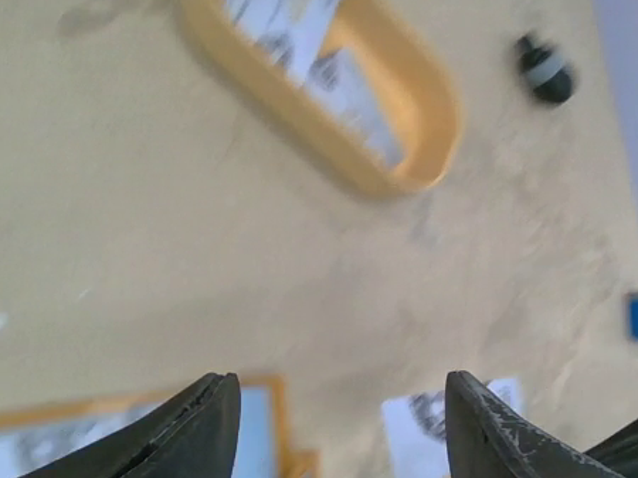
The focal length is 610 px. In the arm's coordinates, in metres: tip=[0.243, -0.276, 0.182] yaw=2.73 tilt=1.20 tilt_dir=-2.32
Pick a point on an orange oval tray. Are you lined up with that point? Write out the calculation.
Orange oval tray: at (440, 121)
Going straight down, the gripper lands at: (107, 406)
Gap right in the picture ≈ 0.193 m
Gap up in the picture ≈ 0.199 m
Picture right, in the arm's axes = (cos(yaw), sin(yaw)) = (cos(2.73), sin(2.73)) = (-0.916, 0.400)
Picture up, in the arm's axes = (-sin(yaw), cos(yaw)) = (-0.400, -0.916)
Move = gap right × picture right + gap up × picture up = 0.193 × (-0.916, 0.400) + 0.199 × (-0.400, -0.916) = (-0.256, -0.105) m
Goal = tip + move = (0.243, -0.276) + (-0.256, -0.105) = (-0.013, -0.381) m
Distance to move = √((-0.256)² + (-0.105)²) = 0.277 m
Lined up (within 0.02 m)? 0.277 ≥ 0.02, so no
